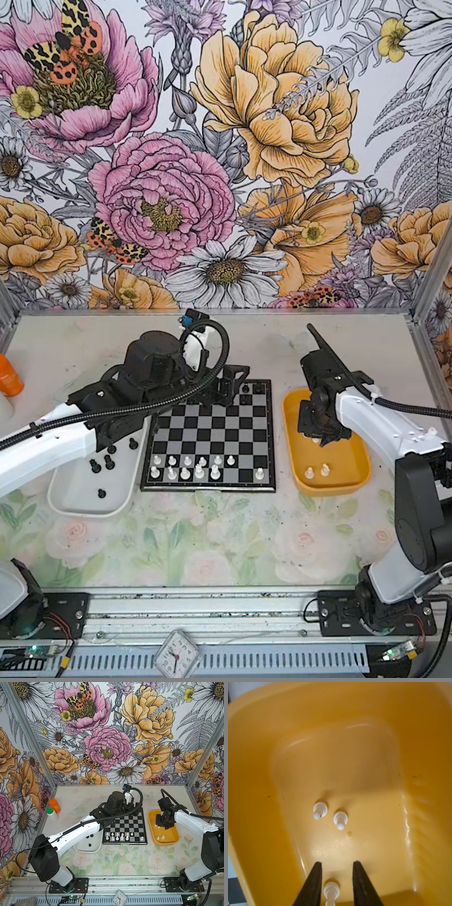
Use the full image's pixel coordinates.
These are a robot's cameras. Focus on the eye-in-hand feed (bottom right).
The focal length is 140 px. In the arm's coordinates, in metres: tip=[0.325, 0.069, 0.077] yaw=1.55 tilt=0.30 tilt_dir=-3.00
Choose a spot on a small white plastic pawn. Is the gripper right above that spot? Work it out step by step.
Small white plastic pawn: pixel (331, 891)
Spot straight below the gripper: (338, 828)
Error right in the image ≈ -0.008 m
Error up in the image ≈ -0.069 m
Image right, in the arm's axes = (cos(yaw), sin(yaw)) = (cos(1.55), sin(1.55)) = (0.021, 1.000)
Image up, in the arm's axes = (-sin(yaw), cos(yaw)) = (-1.000, 0.021)
Move = error right × image right + error up × image up = -0.008 × (0.021, 1.000) + (-0.069) × (-1.000, 0.021) = (0.069, -0.009) m
Goal = tip + move = (0.325, 0.069) + (0.069, -0.009) = (0.394, 0.060) m
Distance to move = √(0.069² + (-0.009)²) = 0.070 m
Lined up (within 0.02 m)? 0.070 ≥ 0.02, so no
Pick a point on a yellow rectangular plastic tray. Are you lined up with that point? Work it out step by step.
Yellow rectangular plastic tray: pixel (230, 768)
Spot straight below the gripper: (338, 828)
Error right in the image ≈ -0.075 m
Error up in the image ≈ 0.064 m
Image right, in the arm's axes = (cos(yaw), sin(yaw)) = (cos(1.55), sin(1.55)) = (0.021, 1.000)
Image up, in the arm's axes = (-sin(yaw), cos(yaw)) = (-1.000, 0.021)
Move = error right × image right + error up × image up = -0.075 × (0.021, 1.000) + 0.064 × (-1.000, 0.021) = (-0.066, -0.074) m
Goal = tip + move = (0.325, 0.069) + (-0.066, -0.074) = (0.259, -0.005) m
Distance to move = √((-0.066)² + (-0.074)²) = 0.099 m
Lined up (within 0.02 m)? 0.099 ≥ 0.02, so no
